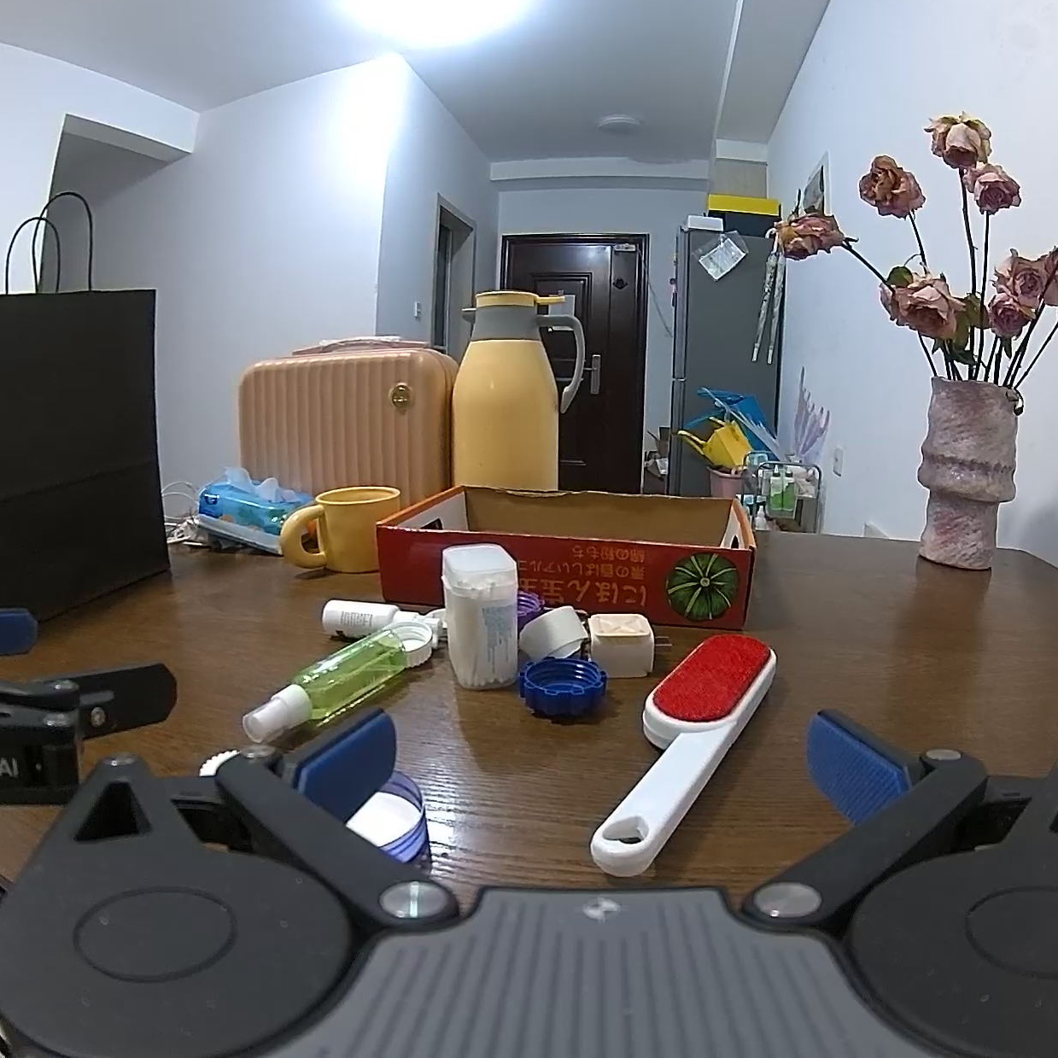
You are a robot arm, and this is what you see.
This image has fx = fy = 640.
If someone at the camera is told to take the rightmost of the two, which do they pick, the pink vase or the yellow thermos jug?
The pink vase.

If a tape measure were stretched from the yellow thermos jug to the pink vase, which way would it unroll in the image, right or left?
Right.

